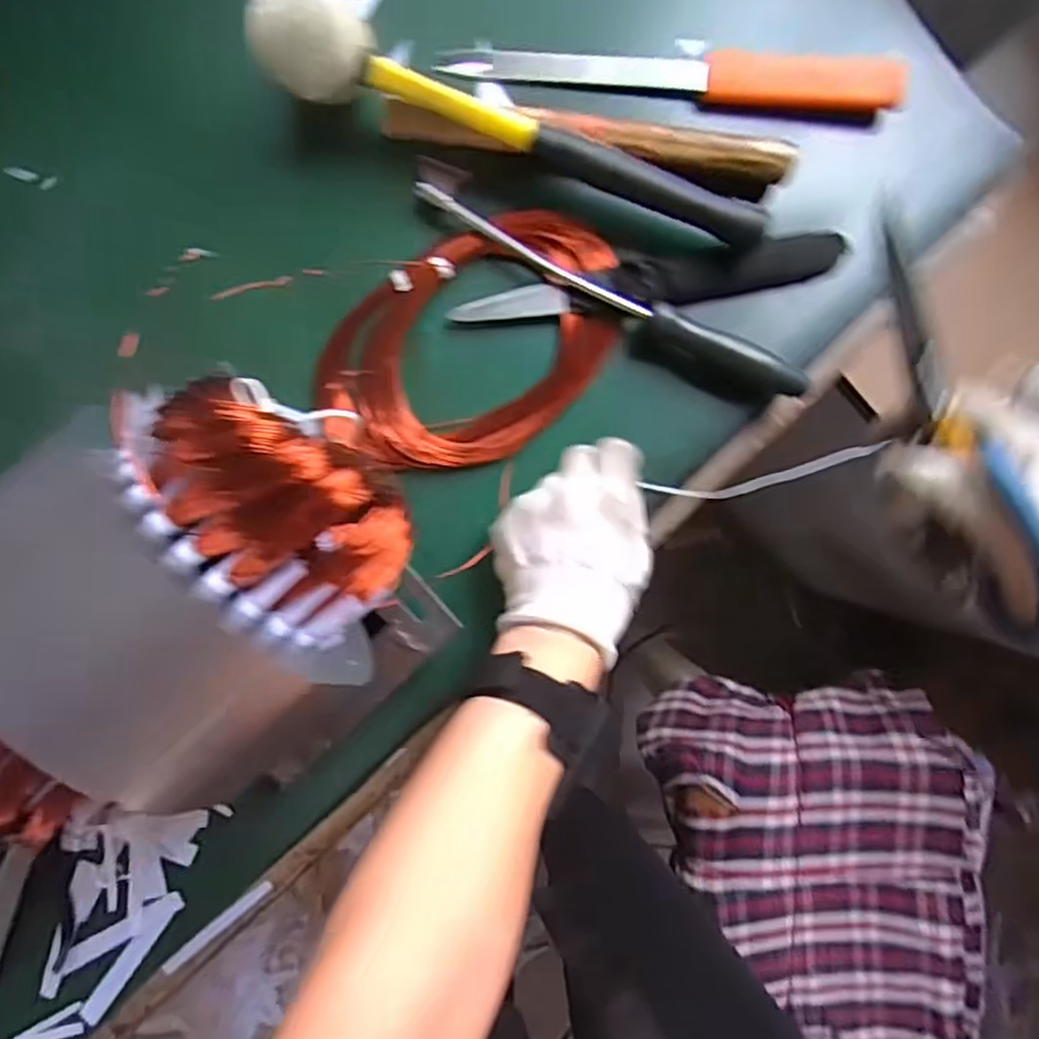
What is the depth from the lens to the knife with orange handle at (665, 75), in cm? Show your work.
Edges: (436, 69), (906, 87)
Physical size parallel to the image plane ≈ 27.2 cm
Size in pixels = √((906 − 436)² + (87 − 69)²) = 470 px
Focal length ≈ 690 px
Distance = focal length × physical size ÷ size in pixels = 690 × 27.2 ÷ 470 = 39.9 cm
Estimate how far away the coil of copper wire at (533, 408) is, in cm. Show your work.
Edges: (363, 445), (597, 234)
Physical size parallel to the image plane ≈ 18.2 cm
Size in pixels = √((597 − 363)² + (445 − 234)²) = 315 px
Distance = focal length × physical size ÷ size in pixels = 690 × 18.2 ÷ 315 = 39.9 cm
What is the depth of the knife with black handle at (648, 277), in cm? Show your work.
Edges: (462, 305), (841, 257)
Physical size parallel to the image plane ≈ 22.0 cm
Size in pixels = √((841 − 462)² + (305 − 257)²) = 382 px
Distance = focal length × physical size ÷ size in pixels = 690 × 22.0 ÷ 382 = 39.7 cm
